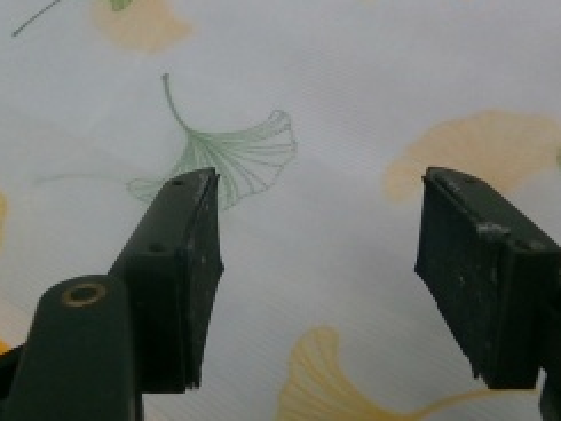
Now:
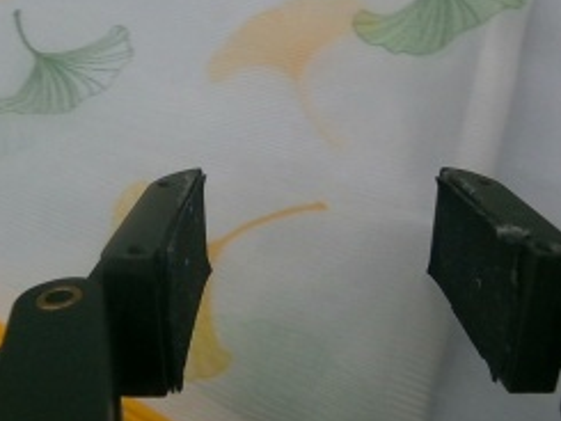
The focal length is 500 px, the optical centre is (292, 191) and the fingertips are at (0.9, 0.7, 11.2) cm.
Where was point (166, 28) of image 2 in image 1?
[335, 124]
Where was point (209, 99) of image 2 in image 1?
[387, 221]
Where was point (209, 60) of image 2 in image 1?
[384, 171]
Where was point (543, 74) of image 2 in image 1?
out of view
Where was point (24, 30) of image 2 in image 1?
[174, 100]
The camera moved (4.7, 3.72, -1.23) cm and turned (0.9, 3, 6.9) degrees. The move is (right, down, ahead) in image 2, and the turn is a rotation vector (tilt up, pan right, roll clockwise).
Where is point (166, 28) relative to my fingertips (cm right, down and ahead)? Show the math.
In image 1: (335, 124)
Lens distortion: small
Corrected for the turn = (335, 124) rotated by (-0.9, -3, -6.9) degrees = (301, 129)
Parallax in x = 301 - 166 = 135 px
Pixels from centre = 301 - 292 = 9 px
Depth = (focal length * move right - pixels from centre * move ahead) / parallax = (500 * 4.7 - 9 * (-1.23)) / 135 = (2350 - (-11.07)) / 135 = 2361.07 / 135 = 17.5 cm
Right of the camera = (x - centre x) * depth / focal length = (166 - 292) * 17.5 / 500 = -4.4 cm
Down from the camera = (y - centre y) * depth / focal length = (28 - 191) * 17.5 / 500 = -5.7 cm
From the fingertips = (right, down, depth) - fingertips = (-4.4, -5.7, 17.5) - (0.9, 0.7, 11.2) = (-5.3, -6.4, 6.3) cm
Would the fingertips close on that exact spot? no
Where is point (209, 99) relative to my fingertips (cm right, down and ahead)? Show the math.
In image 1: (387, 221)
Lens distortion: small
Corrected for the turn = (387, 221) rotated by (-0.9, -3, -6.9) degrees = (364, 219)
Parallax in x = 364 - 209 = 155 px
Pixels from centre = 364 - 292 = 72 px
Depth = (focal length * move right - pixels from centre * move ahead) / parallax = (500 * 4.7 - 72 * (-1.23)) / 155 = (2350 - (-88.56)) / 155 = 2438.56 / 155 = 15.7 cm
Right of the camera = (x - centre x) * depth / focal length = (209 - 292) * 15.7 / 500 = -2.6 cm
Down from the camera = (y - centre y) * depth / focal length = (99 - 191) * 15.7 / 500 = -2.9 cm
From the fingertips = (right, down, depth) - fingertips = (-2.6, -2.9, 15.7) - (0.9, 0.7, 11.2) = (-3.5, -3.6, 4.5) cm
Would the fingertips close on that exact spot? no
